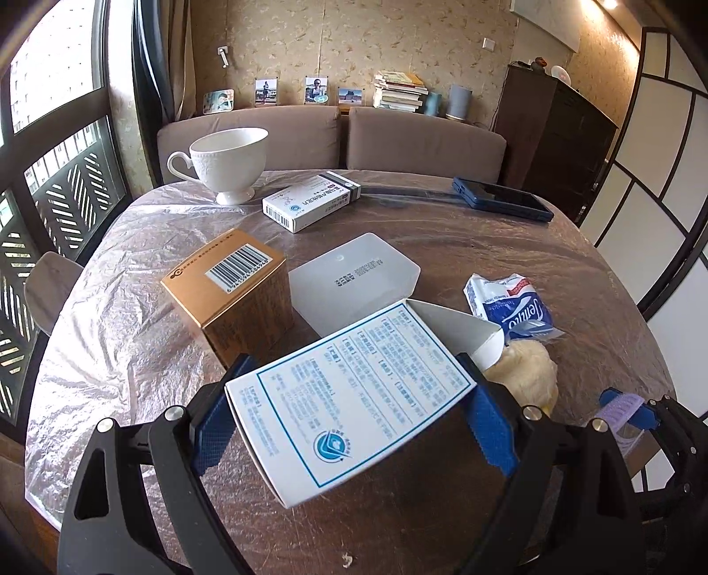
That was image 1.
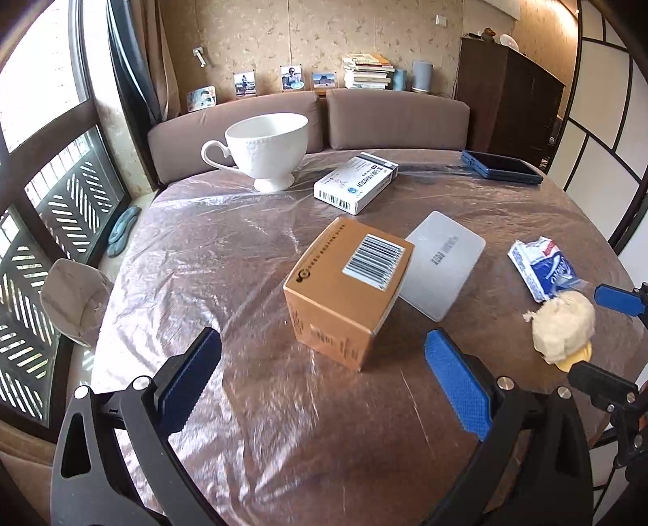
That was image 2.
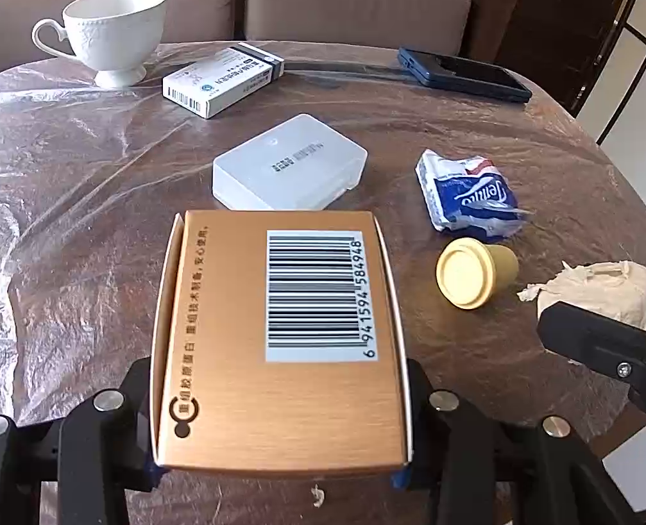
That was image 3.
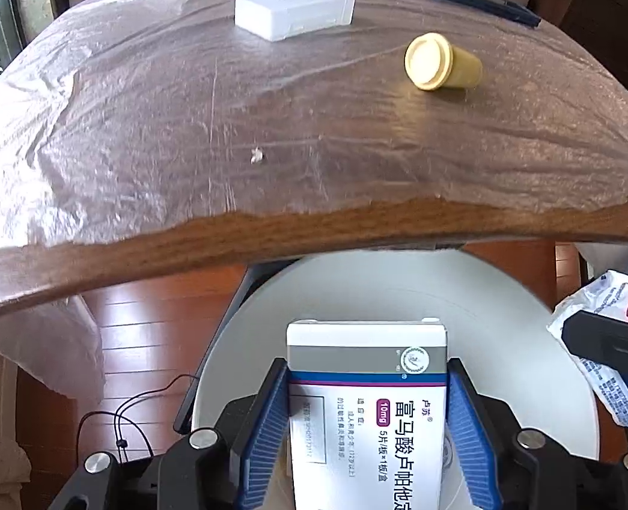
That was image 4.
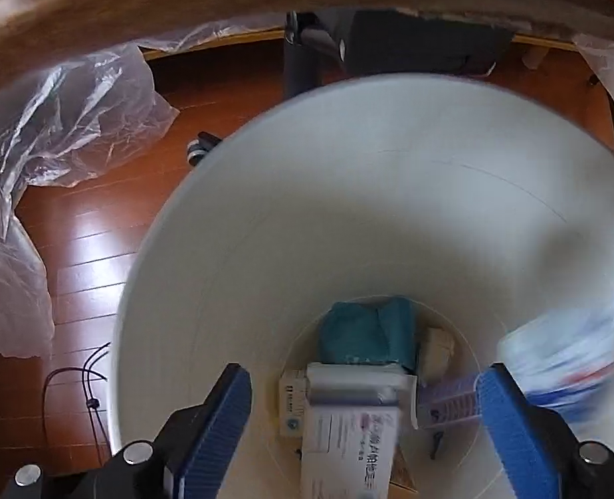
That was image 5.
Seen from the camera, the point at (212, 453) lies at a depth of 85 mm.
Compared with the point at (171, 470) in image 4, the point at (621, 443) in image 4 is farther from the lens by 638 mm.
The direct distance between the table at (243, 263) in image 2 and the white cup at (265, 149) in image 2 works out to 104 mm.
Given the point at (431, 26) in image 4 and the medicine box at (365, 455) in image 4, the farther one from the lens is the point at (431, 26) in image 4.
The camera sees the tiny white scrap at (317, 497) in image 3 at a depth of 138 mm.
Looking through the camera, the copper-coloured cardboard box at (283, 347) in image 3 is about 72 mm away.
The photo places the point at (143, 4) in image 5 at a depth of 56 mm.
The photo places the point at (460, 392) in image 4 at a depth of 95 mm.
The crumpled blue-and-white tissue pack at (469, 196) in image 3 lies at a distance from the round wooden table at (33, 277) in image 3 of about 251 mm.
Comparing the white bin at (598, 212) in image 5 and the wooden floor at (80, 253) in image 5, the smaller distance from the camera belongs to the white bin.
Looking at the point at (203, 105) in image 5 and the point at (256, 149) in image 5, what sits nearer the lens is the point at (256, 149) in image 5.
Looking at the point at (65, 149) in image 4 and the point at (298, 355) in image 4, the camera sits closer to the point at (298, 355) in image 4.
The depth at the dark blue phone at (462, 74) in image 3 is 372 mm.
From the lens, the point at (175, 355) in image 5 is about 159 mm away.
